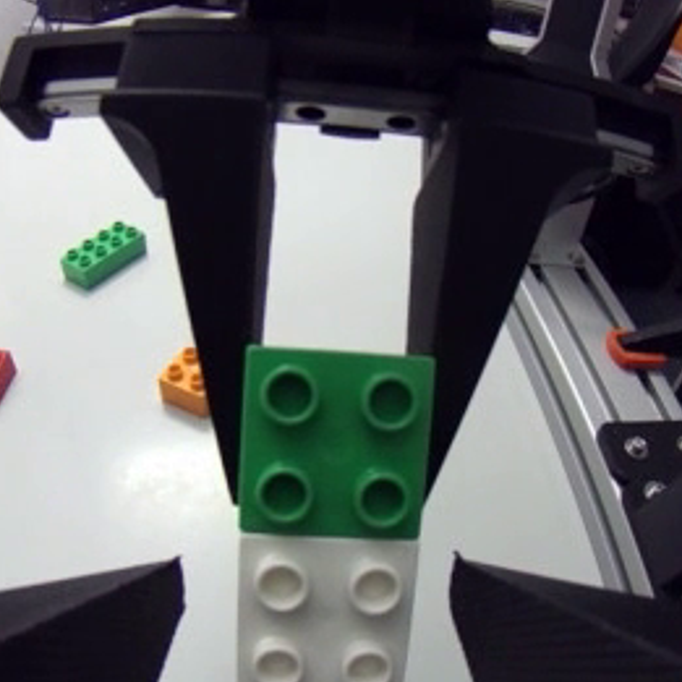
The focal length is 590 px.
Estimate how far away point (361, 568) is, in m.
0.095
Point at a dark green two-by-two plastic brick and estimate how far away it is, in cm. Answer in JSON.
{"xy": [105, 254], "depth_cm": 41.5}
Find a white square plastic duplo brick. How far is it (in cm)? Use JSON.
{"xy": [325, 607], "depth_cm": 9.8}
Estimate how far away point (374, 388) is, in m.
0.096
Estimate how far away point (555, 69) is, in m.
0.103
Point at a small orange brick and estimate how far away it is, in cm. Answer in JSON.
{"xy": [178, 380], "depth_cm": 34.0}
